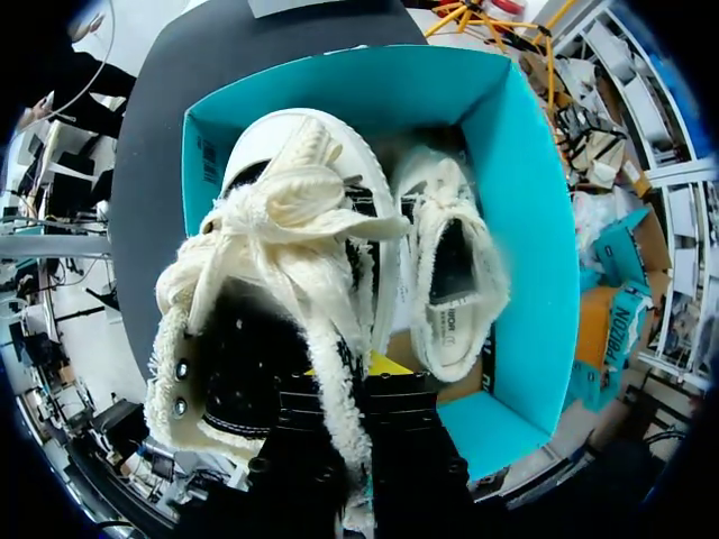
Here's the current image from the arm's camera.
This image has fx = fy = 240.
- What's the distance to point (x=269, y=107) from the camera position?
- about 157 millimetres
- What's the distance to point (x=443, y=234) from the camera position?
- about 207 millimetres
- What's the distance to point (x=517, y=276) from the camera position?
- about 213 millimetres
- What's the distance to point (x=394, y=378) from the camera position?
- about 85 millimetres
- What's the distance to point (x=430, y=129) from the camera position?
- about 263 millimetres
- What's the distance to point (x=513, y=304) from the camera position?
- about 223 millimetres
